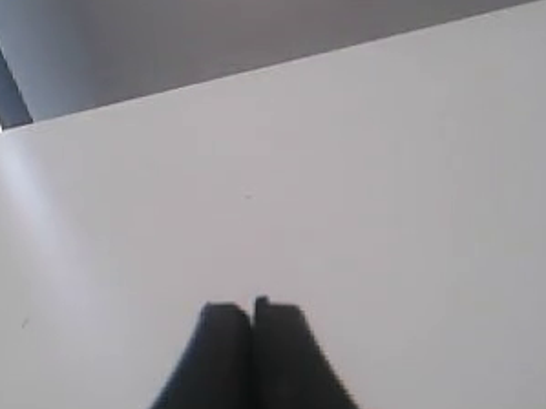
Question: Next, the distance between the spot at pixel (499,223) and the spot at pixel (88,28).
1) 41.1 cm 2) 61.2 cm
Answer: 2

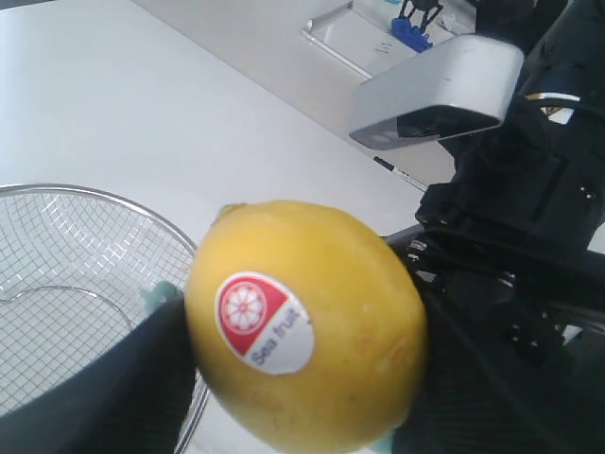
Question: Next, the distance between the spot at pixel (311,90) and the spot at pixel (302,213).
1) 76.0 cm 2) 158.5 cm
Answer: 1

